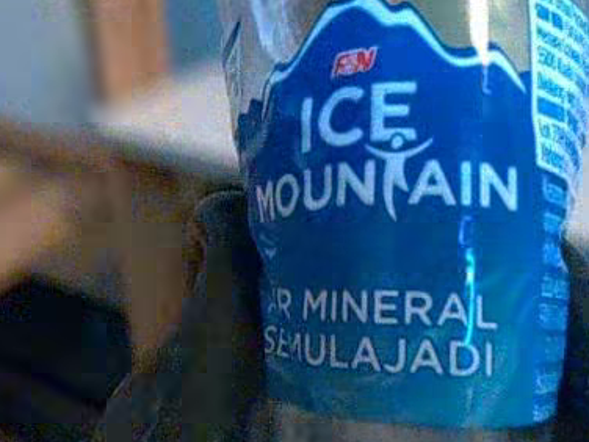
Query: If I'm looking through this camera, how far away is point 542,237?
Result: 2.4 inches.
Query: How far is point 367,60 from me, looking through this camera?
Result: 2.4 inches.
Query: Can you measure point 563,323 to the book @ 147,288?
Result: No book in this image.
